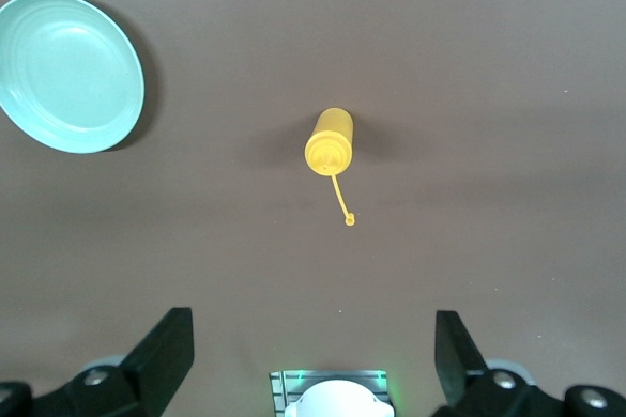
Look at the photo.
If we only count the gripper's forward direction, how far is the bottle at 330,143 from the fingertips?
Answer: About 9.9 inches
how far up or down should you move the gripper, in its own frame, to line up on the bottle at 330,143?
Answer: Up: 2.2 inches
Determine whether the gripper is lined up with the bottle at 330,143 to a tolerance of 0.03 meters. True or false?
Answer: False
